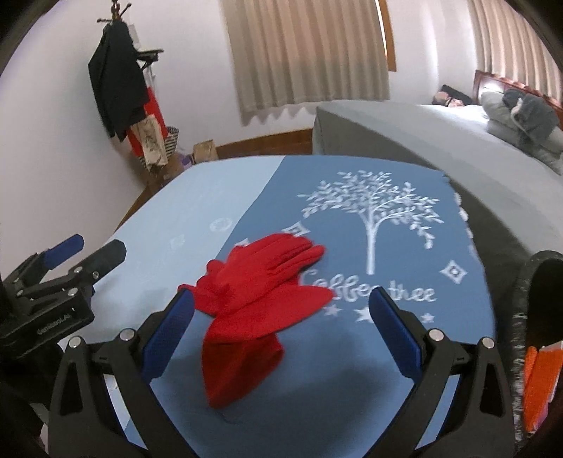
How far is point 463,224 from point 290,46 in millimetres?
2025

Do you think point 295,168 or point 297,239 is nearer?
point 297,239

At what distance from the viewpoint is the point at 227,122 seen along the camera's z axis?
184.7cm

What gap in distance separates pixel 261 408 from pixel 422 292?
17.0 cm

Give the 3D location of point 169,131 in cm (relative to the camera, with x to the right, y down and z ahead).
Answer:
(-88.7, -77.6, 138.7)

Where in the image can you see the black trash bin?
[528,317]

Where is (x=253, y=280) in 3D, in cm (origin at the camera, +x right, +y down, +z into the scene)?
(-2.2, 3.8, 16.3)

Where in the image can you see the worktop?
(338, 416)

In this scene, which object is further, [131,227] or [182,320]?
[131,227]

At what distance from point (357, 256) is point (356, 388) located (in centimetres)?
13.3

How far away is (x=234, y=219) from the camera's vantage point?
0.30 meters

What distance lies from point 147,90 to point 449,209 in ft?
4.22

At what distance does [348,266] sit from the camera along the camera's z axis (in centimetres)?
20.8

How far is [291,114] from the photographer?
1.88 meters

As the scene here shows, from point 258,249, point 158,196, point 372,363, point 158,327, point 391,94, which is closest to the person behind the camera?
point 158,327

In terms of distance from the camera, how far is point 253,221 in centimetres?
29.0

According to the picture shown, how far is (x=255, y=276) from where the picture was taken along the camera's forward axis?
0.17 m

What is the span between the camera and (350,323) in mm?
160

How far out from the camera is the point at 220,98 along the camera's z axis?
1683mm
